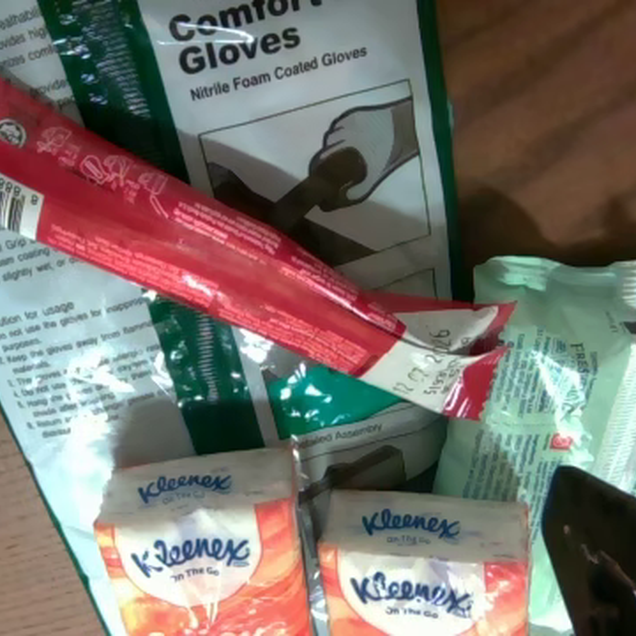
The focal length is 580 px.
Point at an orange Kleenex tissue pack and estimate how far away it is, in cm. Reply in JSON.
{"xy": [196, 523], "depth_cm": 14.2}
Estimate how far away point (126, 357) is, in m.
0.152
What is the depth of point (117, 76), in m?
0.125
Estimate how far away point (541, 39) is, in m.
0.134
